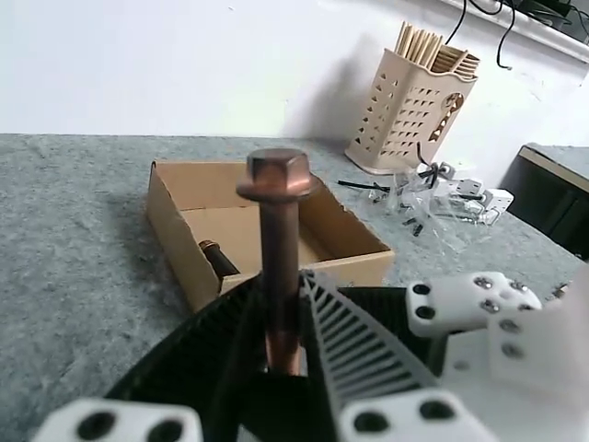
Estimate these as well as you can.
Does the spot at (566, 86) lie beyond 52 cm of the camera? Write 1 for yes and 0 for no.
1
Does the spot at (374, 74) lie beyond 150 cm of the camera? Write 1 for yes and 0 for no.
0
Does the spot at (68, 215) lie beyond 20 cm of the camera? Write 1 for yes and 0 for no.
1
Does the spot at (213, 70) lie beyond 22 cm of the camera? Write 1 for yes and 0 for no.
1
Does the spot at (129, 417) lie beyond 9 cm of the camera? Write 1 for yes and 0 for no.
0
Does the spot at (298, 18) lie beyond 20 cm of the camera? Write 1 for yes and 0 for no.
1
